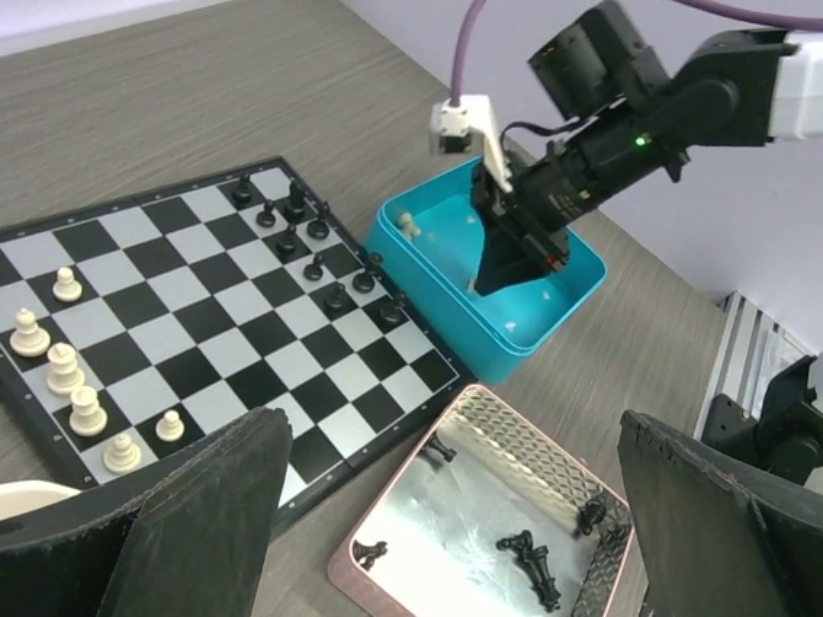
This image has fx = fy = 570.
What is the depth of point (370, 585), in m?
0.339
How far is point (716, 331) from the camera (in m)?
0.721
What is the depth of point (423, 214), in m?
0.589
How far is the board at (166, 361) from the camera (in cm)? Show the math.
Physical size ≈ 28.6 cm
Opposite edges: (42, 453), (345, 231)
Size in pixels = √((345 − 42)² + (453 − 231)²) = 376 px
Distance from the camera = focal length × physical size ÷ size in pixels = 570 × 28.6 ÷ 376 = 43.4 cm
